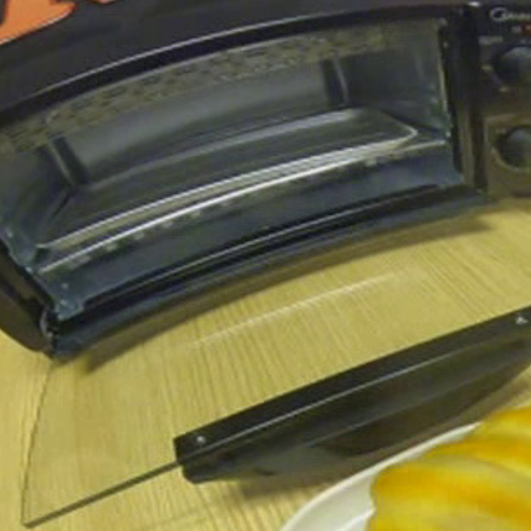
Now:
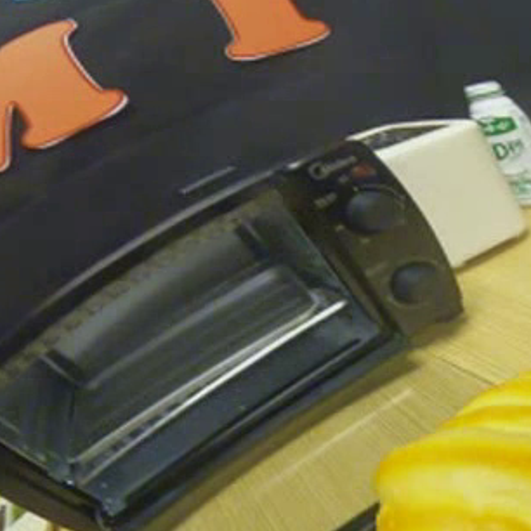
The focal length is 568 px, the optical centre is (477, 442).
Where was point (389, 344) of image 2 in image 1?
[467, 198]
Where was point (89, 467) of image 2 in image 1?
[58, 255]
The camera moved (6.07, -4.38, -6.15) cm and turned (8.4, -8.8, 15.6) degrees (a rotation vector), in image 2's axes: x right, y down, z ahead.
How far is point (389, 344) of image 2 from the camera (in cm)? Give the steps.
Same point in image 1: (467, 198)
Lens distortion: too large to triangulate
Depth by eye ≈ 38.5 cm
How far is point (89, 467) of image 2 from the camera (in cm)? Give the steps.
Same point in image 1: (58, 255)
Lens distortion: too large to triangulate
Depth by eye ≈ 34.0 cm
